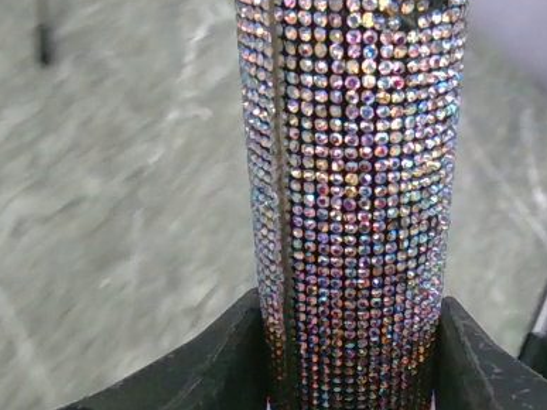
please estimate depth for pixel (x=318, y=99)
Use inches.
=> 3.6 in.
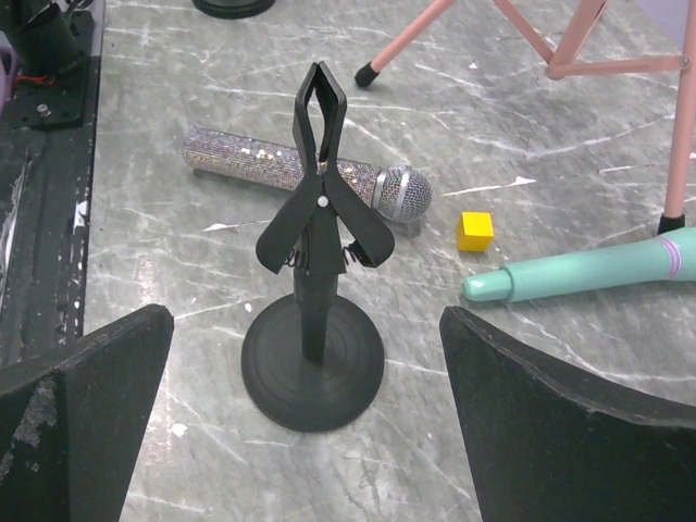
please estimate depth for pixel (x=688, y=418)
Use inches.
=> 2.6 in.
